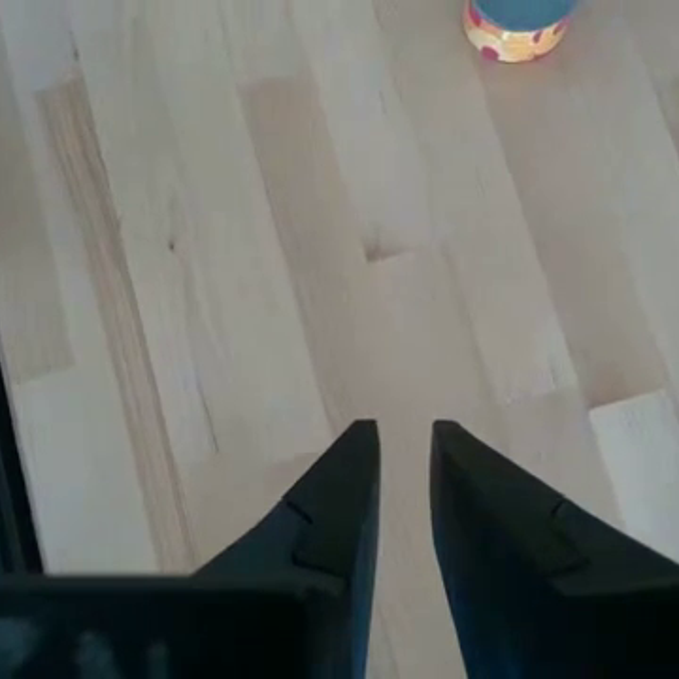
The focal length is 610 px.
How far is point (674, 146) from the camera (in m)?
0.346
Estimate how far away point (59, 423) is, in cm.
36.8
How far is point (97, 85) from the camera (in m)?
0.387
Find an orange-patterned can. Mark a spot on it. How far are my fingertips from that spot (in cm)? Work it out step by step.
Where the fingertips would meet: pixel (410, 440), depth: about 10.9 cm
Orange-patterned can: pixel (515, 29), depth: about 33.2 cm
Ahead = object depth - fingertip depth = 33.2 - 10.9 = 22.3 cm
Right of the fingertips: about 8.0 cm
Down from the fingertips: about -18.7 cm
Straight-line distance = sqrt(ahead^2 + right^2 + down^2) = sqrt(22.3^2 + 8.0^2 + (-18.7)^2) = 30.2 cm
